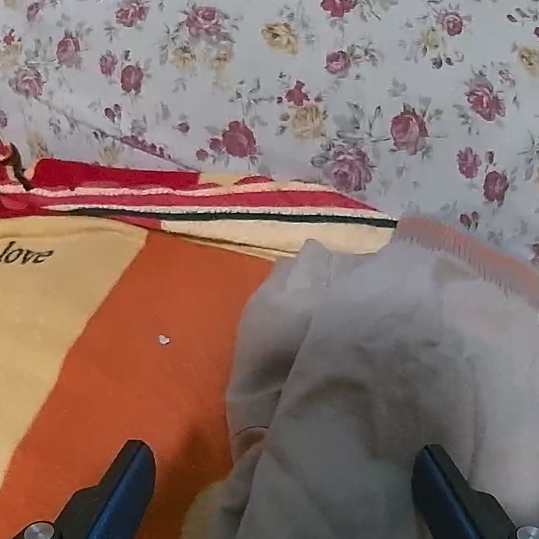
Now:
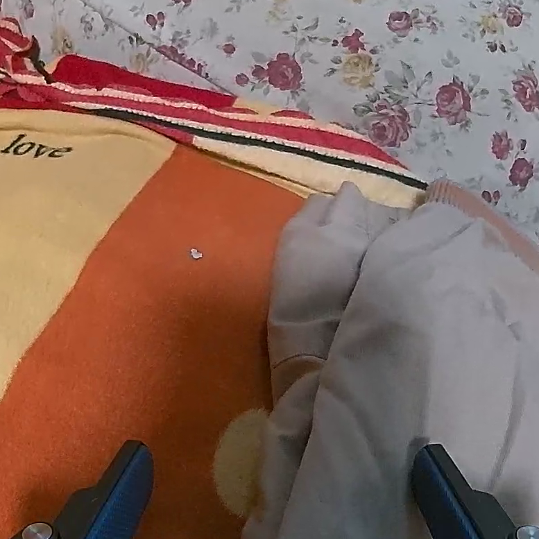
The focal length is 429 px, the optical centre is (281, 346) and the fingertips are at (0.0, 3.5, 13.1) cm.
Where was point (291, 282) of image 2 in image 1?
[248, 354]
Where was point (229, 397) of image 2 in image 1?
[194, 474]
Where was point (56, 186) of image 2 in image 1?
[42, 289]
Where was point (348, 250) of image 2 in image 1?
[300, 311]
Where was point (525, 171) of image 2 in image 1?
[499, 184]
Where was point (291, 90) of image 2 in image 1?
[249, 156]
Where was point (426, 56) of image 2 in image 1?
[372, 91]
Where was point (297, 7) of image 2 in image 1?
[238, 73]
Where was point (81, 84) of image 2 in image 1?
[57, 186]
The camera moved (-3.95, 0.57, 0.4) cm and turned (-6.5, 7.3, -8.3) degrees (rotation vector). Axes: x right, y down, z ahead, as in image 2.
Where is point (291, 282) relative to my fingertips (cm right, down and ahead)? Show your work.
Same point in image 1: (248, 354)
Lens distortion: small
Without the rotation = (248, 354) rotated by (6.5, -7.3, 8.3) degrees = (195, 296)
Shift in x = 195 - 291 = -96 px
Pixels from centre = 195 - 281 = -86 px
Depth = (focal length * move right - pixels from centre * move ahead) / shift = (429 * (-3.95) - (-86) * 0.4) / (-96) = (-1694.55 - (-34.4)) / (-96) = -1660.15 / (-96) = 17.3 cm
Right of the camera = (x - centre x) * depth / focal length = (291 - 281) * 17.3 / 429 = 0.4 cm
Down from the camera = (y - centre y) * depth / focal length = (282 - 346) * 17.3 / 429 = -2.6 cm
Offset = (right, down, depth) - fingertips = (0.4, -2.6, 17.3) - (0.0, 3.5, 13.1) = (0.4, -6.1, 4.2) cm
Would closing now pinch that exact spot? no
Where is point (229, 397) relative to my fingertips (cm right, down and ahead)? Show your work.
Same point in image 1: (194, 474)
Lens distortion: small
Without the rotation = (194, 474) rotated by (6.5, -7.3, 8.3) degrees = (124, 408)
Shift in x = 124 - 229 = -105 px
Pixels from centre = 124 - 281 = -157 px
Depth = (focal length * move right - pixels from centre * move ahead) / shift = (429 * (-3.95) - (-157) * 0.4) / (-105) = (-1694.55 - (-62.8)) / (-105) = -1631.75 / (-105) = 15.5 cm
Right of the camera = (x - centre x) * depth / focal length = (229 - 281) * 15.5 / 429 = -1.9 cm
Down from the camera = (y - centre y) * depth / focal length = (397 - 346) * 15.5 / 429 = 1.8 cm
Offset = (right, down, depth) - fingertips = (-1.9, 1.8, 15.5) - (0.0, 3.5, 13.1) = (-1.9, -1.7, 2.4) cm
Would closing now pinch that exact spot? no
